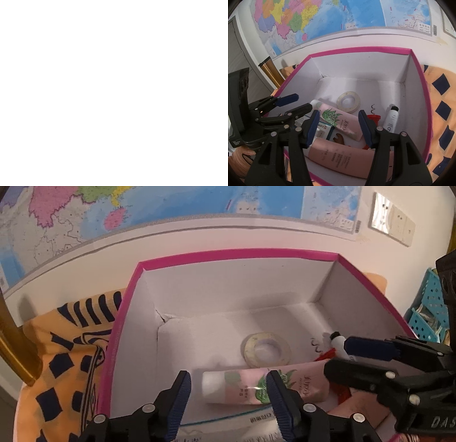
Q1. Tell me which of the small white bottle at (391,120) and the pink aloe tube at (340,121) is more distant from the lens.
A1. the pink aloe tube

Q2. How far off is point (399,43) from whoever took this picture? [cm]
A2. 15.6 centimetres

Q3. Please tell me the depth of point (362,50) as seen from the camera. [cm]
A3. 18.0 centimetres

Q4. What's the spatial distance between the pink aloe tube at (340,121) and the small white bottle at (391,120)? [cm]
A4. 9.9 centimetres

